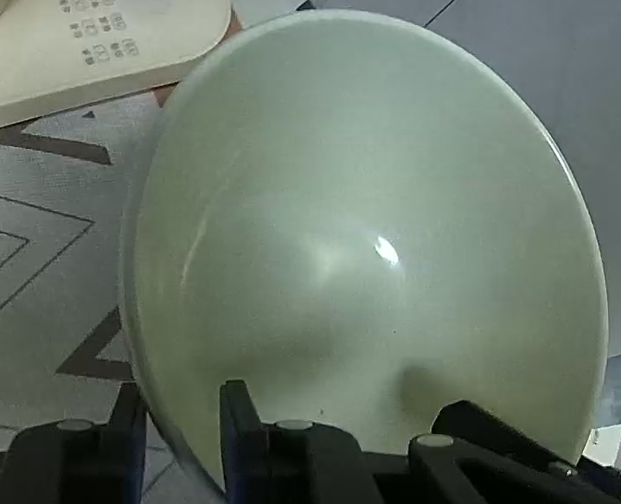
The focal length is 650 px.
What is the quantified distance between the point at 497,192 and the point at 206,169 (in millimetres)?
92

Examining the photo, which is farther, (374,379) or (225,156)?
(374,379)

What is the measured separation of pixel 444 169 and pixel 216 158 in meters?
0.073

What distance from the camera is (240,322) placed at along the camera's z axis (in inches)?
7.81

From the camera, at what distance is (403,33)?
17.9cm

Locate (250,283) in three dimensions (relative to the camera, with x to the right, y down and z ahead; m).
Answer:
(-0.019, 0.010, 0.203)

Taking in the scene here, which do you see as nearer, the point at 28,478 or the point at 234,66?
the point at 28,478

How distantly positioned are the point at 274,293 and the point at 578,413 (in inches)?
4.11

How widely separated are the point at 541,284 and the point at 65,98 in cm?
16.6

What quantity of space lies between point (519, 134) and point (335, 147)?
0.059 m

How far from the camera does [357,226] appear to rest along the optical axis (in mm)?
217

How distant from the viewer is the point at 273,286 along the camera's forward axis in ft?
0.678

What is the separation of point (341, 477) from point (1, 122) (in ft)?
0.534

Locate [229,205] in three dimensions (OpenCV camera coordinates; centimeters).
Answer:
(-2.5, -1.4, 19.8)

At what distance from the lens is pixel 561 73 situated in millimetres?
772

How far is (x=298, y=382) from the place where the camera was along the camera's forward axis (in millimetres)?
203

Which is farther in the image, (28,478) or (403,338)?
(403,338)

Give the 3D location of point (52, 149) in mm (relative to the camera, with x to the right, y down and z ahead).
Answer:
(-87, -35, 206)

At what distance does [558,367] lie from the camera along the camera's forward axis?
0.190 metres

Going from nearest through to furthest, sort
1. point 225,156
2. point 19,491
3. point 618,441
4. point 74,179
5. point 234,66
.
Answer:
point 19,491 → point 234,66 → point 225,156 → point 74,179 → point 618,441

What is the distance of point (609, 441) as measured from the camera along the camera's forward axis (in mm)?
671

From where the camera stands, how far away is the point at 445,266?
21.4 cm

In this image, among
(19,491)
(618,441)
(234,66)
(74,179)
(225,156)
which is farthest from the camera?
(618,441)
